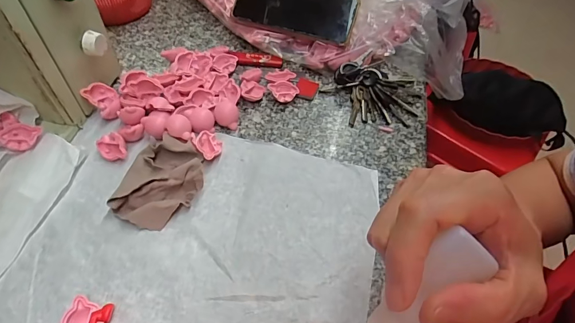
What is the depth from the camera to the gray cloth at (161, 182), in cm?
36.2
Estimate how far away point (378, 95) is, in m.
0.448
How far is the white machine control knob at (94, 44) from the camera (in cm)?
38.4
